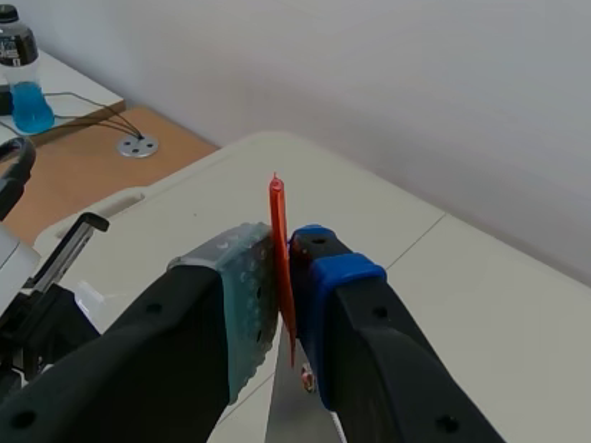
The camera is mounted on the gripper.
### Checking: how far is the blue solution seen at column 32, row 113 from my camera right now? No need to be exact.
approximately 103 centimeters

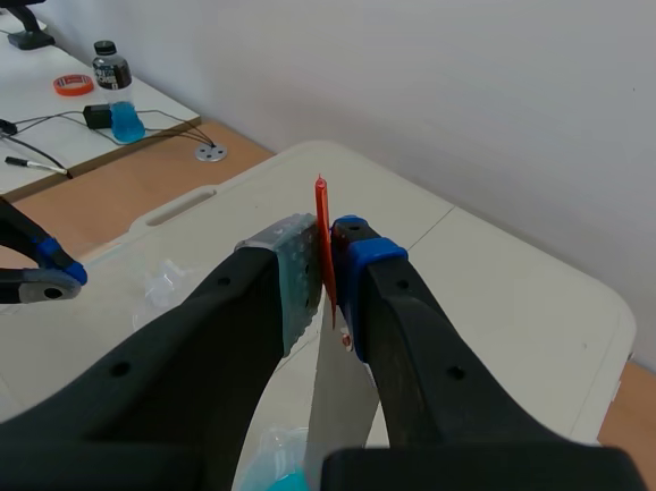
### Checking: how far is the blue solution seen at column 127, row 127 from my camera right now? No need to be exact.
approximately 103 centimeters

